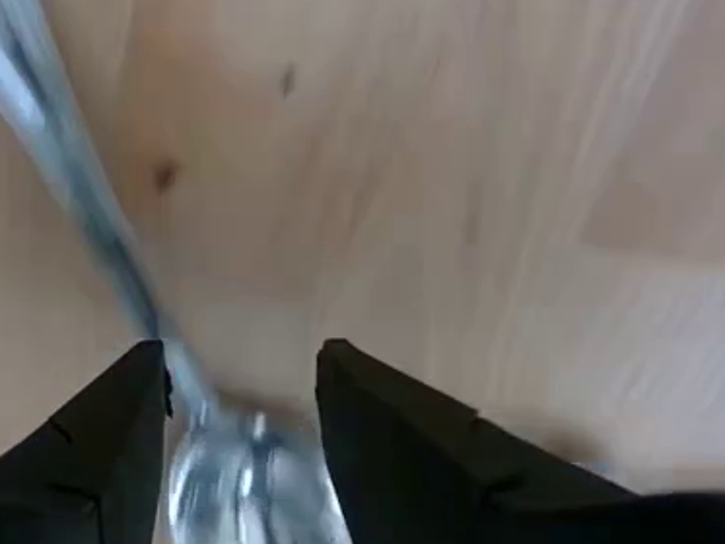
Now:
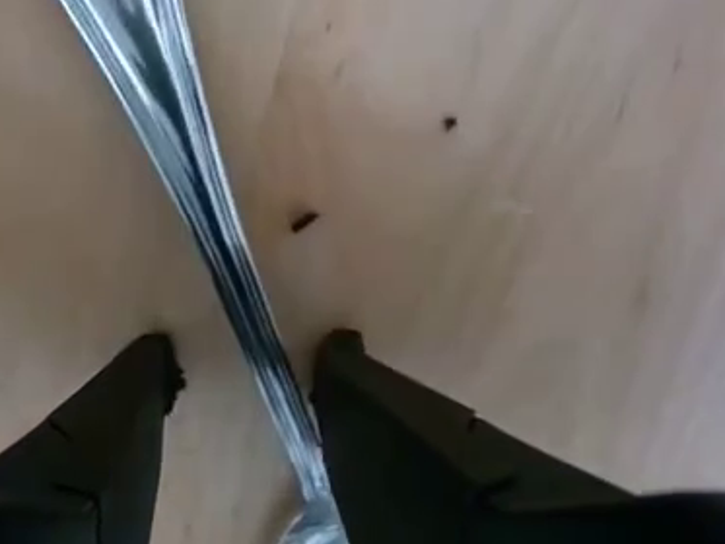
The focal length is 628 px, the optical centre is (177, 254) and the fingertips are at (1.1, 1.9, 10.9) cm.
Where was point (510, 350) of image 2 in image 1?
[360, 282]
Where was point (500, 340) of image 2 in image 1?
[351, 274]
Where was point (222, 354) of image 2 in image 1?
[108, 307]
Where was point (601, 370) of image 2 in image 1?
[440, 296]
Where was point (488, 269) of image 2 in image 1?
[335, 212]
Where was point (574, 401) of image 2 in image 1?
[422, 323]
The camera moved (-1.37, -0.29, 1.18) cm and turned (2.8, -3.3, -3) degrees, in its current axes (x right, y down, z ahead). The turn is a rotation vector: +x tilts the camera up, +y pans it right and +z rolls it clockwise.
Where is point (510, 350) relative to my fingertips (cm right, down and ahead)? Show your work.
Match in image 1: (360, 282)
Lens distortion: small
With the camera's turn undone = (360, 282) rotated by (-2.8, 3.3, 3) degrees = (398, 324)
Shift in x = 398 - 510 = -112 px
Pixels from centre = 398 - 177 = 221 px
Depth = (focal length × move right - pixels from centre × move ahead) / shift = (628 × (-1.37) - 221 × 1.18) / (-112) = (-860.36 - 260.78) / (-112) = -1121.14 / (-112) = 10.0 cm
Right of the camera = (x - centre x) × depth / focal length = (510 - 177) × 10.0 / 628 = 5.3 cm
Down from the camera = (y - centre y) × depth / focal length = (350 - 254) × 10.0 / 628 = 1.5 cm
From the fingertips = (right, down, depth) - fingertips = (5.3, 1.5, 10.0) - (1.1, 1.9, 10.9) = (4.2, -0.4, -0.9) cm
Between the fingers? maybe
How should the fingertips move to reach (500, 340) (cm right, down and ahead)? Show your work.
Match in image 1: (351, 274)
Lens distortion: small
With the camera's turn undone = (351, 274) rotated by (-2.8, 3.3, 3) degrees = (389, 316)
Shift in x = 389 - 500 = -111 px
Pixels from centre = 389 - 177 = 212 px
Depth = (focal length × move right - pixels from centre × move ahead) / shift = (628 × (-1.37) - 212 × 1.18) / (-111) = (-860.36 - 250.16) / (-111) = -1110.52 / (-111) = 10.0 cm
Right of the camera = (x - centre x) × depth / focal length = (500 - 177) × 10.0 / 628 = 5.1 cm
Down from the camera = (y - centre y) × depth / focal length = (340 - 254) × 10.0 / 628 = 1.4 cm
From the fingertips = (right, down, depth) - fingertips = (5.1, 1.4, 10.0) - (1.1, 1.9, 10.9) = (4.0, -0.5, -0.9) cm
Between the fingers? maybe
